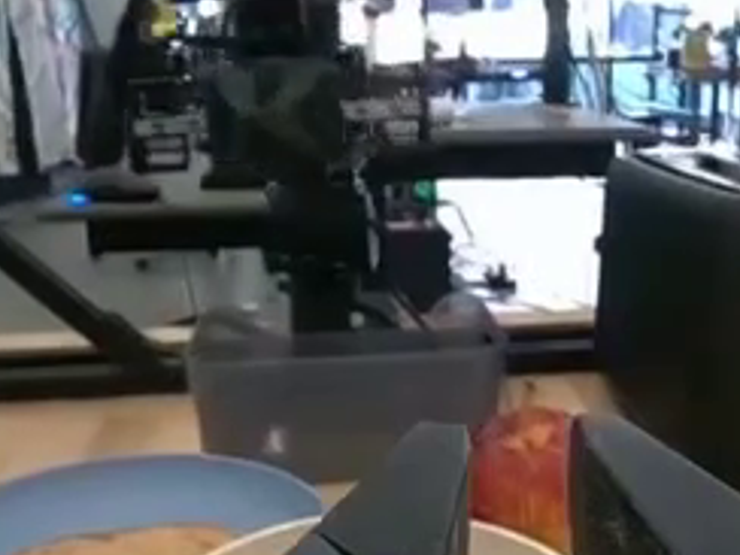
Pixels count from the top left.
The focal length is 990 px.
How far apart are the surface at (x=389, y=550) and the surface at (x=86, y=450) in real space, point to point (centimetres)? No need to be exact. 64 centimetres
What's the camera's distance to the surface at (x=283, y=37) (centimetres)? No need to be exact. 60 centimetres
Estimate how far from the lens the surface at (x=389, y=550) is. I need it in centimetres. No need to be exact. 7 centimetres
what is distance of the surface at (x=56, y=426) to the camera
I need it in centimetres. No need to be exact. 72 centimetres
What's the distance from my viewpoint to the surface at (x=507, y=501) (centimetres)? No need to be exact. 41 centimetres
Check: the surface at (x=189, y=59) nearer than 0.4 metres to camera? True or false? false
